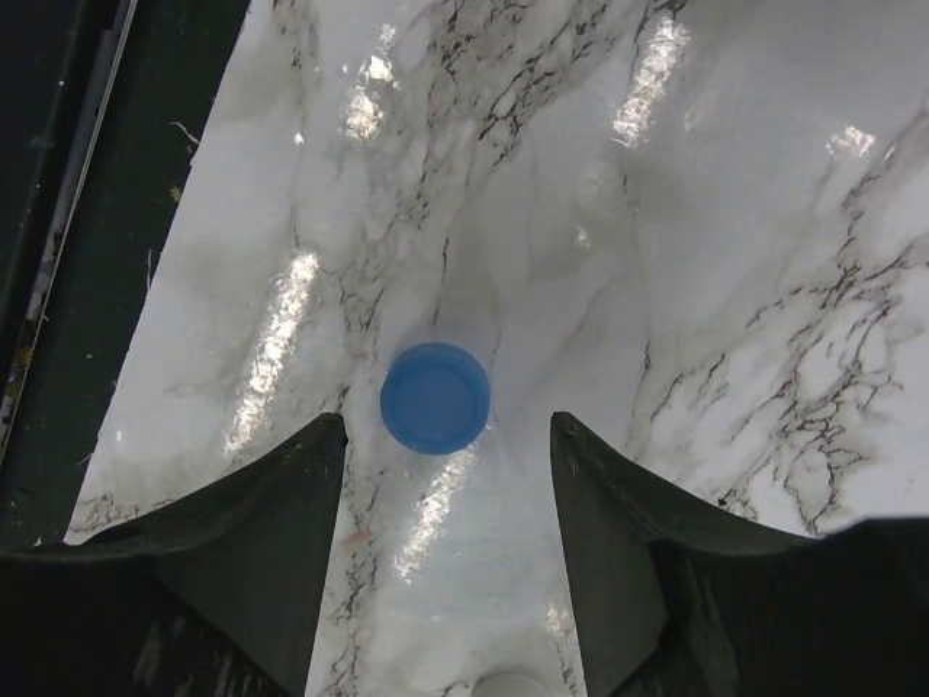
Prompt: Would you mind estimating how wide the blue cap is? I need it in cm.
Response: 3.2 cm

